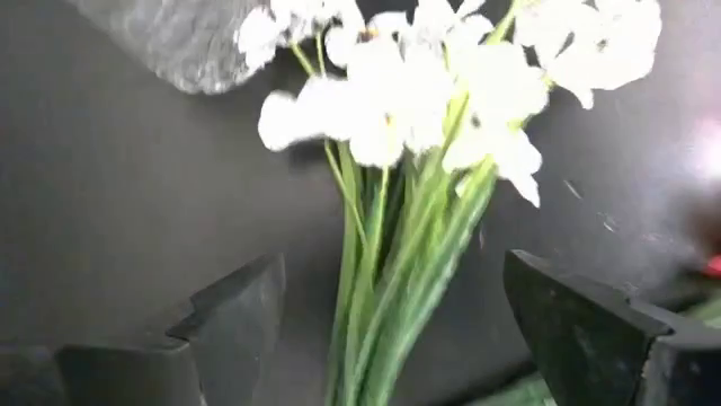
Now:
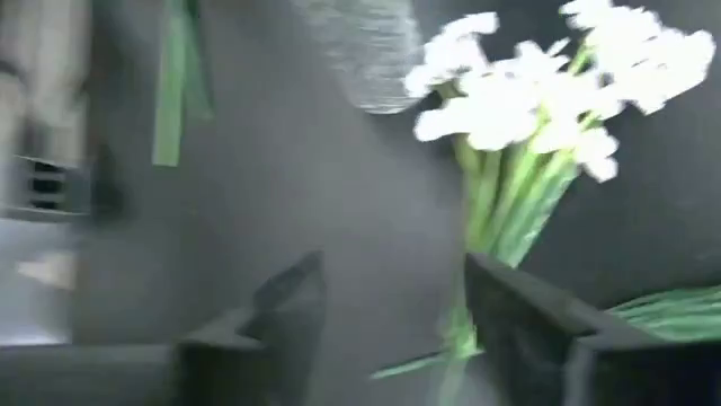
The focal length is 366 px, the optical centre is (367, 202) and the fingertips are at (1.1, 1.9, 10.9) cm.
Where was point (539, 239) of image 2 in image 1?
[442, 299]
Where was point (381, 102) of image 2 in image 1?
[199, 70]
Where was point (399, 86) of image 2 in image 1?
[227, 44]
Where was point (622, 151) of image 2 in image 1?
[544, 167]
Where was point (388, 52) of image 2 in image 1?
out of view
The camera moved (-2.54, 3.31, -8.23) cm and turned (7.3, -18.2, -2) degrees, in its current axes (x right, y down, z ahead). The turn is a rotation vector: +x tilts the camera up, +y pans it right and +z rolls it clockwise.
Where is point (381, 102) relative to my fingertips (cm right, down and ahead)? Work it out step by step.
Same point in image 1: (199, 70)
Lens distortion: small
Without the rotation = (199, 70) rotated by (-7.3, 18.2, 2) degrees = (332, 126)
Disparity in x = 332 − 381 = -49 px
Pixels from centre = 332 − 367 = -35 px
Depth = (focal length × move right − pixels from centre × move ahead) / disparity = (366 × (-2.54) − (-35) × (-8.23)) / (-49) = (-929.64 − 288.05) / (-49) = -1217.69 / (-49) = 24.9 cm
Right of the camera = (x − centre x) × depth / focal length = (381 − 367) × 24.9 / 366 = 1.0 cm
Down from the camera = (y − centre y) × depth / focal length = (102 − 202) × 24.9 / 366 = -6.8 cm
Offset = (right, down, depth) − fingertips = (1.0, -6.8, 24.9) − (1.1, 1.9, 10.9) = (-0.1, -8.7, 14.0) cm
Between the fingers? no
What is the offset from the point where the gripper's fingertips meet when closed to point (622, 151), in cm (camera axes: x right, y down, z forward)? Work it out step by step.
Same point in image 1: (544, 167)
Lens distortion: small
Without the rotation = (544, 167) rotated by (-7.3, 18.2, 2) degrees = (720, 221)
Disparity in x = 720 − 622 = 98 px
Pixels from centre = 720 − 367 = 353 px
Depth = (focal length × move right − pixels from centre × move ahead) / disparity = (366 × (-2.54) − 353 × (-8.23)) / 98 = (-929.64 − (-2905.19)) / 98 = 1975.55 / 98 = 20.2 cm
Right of the camera ≈ 14.3 cm
Down from the camera ≈ -2.8 cm
Offset = (right, down, depth) − fingertips = (14.3, -2.8, 20.2) − (1.1, 1.9, 10.9) = (13.2, -4.7, 9.3) cm
Between the fingers? no
